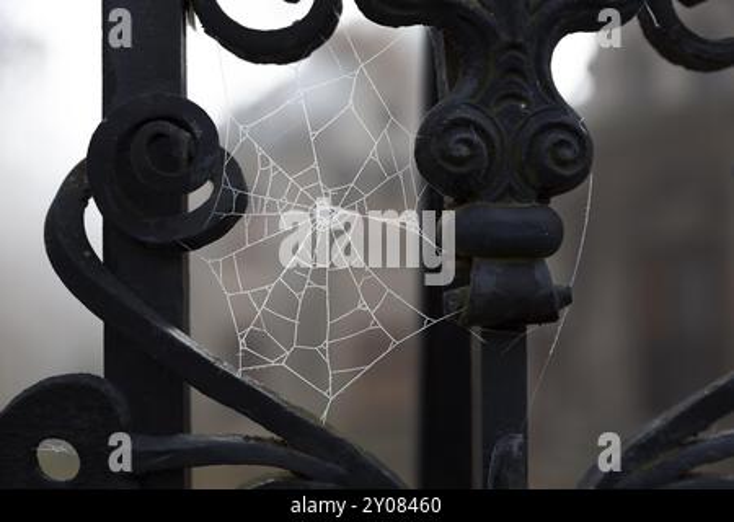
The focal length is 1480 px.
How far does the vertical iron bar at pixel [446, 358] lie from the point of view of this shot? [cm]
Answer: The vertical iron bar at pixel [446, 358] sits about 73.4 cm away.
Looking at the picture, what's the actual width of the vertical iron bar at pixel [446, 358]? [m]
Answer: Around 0.023 m, I'd say.
